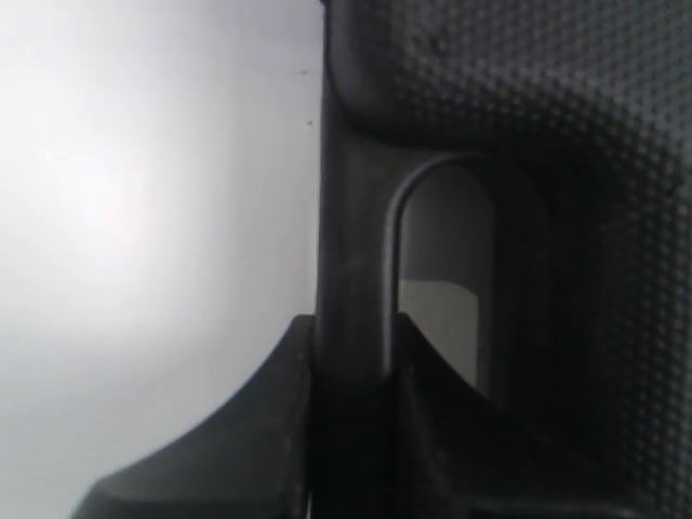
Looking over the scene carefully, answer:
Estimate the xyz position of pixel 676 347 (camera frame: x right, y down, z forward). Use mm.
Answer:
(54, 18, 88)

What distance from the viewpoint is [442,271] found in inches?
4.92

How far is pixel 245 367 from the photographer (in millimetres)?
118

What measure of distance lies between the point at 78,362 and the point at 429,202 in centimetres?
8.4

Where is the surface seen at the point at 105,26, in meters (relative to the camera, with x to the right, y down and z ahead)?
(-0.048, -0.042, 0.108)

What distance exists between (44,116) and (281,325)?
6.5 centimetres

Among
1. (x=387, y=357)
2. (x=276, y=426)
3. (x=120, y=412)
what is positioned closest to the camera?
(x=276, y=426)

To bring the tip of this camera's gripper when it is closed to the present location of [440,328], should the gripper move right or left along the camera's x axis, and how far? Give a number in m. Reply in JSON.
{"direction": "right", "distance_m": 0.021}

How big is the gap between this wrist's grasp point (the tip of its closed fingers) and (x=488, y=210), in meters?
0.049

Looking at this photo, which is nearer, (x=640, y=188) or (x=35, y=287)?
(x=640, y=188)

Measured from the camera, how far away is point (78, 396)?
11.5 centimetres

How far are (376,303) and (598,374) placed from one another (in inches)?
1.56

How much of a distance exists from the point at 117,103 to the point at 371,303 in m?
0.065

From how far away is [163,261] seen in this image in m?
0.114

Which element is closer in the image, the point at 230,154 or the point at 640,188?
the point at 640,188

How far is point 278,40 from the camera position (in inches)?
4.32

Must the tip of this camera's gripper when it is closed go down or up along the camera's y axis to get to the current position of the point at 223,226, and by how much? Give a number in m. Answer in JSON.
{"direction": "up", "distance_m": 0.034}

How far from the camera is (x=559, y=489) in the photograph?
5.5cm

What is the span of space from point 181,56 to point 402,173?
5.2 cm

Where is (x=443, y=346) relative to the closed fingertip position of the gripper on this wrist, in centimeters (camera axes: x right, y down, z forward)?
(2.2, -0.6, 0.6)

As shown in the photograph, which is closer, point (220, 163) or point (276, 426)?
point (276, 426)

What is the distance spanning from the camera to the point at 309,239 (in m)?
0.115

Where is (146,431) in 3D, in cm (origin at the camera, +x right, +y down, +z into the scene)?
(-4.3, 4.3, 11.8)

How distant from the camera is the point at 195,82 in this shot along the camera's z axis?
0.359 feet

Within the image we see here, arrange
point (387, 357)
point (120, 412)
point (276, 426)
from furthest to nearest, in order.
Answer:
point (120, 412) > point (387, 357) > point (276, 426)

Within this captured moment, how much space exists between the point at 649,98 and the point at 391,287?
5.3 centimetres

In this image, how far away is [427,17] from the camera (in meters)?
0.084
